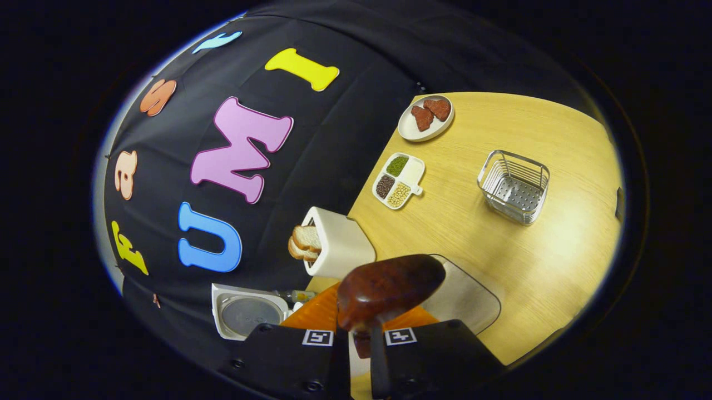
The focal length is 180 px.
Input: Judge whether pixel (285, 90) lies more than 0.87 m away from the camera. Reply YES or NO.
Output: NO
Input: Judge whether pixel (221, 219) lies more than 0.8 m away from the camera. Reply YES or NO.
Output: NO
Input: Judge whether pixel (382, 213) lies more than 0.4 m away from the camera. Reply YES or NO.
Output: YES
